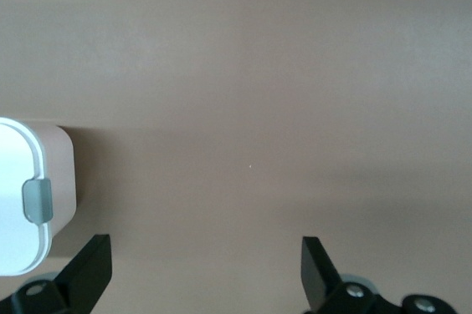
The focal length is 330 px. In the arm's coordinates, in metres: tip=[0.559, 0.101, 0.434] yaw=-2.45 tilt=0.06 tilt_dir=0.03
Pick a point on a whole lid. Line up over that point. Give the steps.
Whole lid: pixel (7, 199)
Going straight down, the gripper lands at: (233, 140)
Gap right in the picture: about -0.321 m
Gap up in the picture: about -0.064 m
Picture right, in the arm's axes = (cos(yaw), sin(yaw)) = (cos(-2.45), sin(-2.45)) = (-0.770, -0.638)
Picture up, in the arm's axes = (-sin(yaw), cos(yaw)) = (0.638, -0.770)
Move = gap right * picture right + gap up * picture up = -0.321 * (-0.770, -0.638) + (-0.064) * (0.638, -0.770) = (0.206, 0.254) m
New position = tip + move = (0.559, 0.101) + (0.206, 0.254) = (0.765, 0.355) m
Length of the move = sqrt(0.206^2 + 0.254^2) = 0.327 m
Lined up already (within 0.02 m)? 0.327 >= 0.02, so no
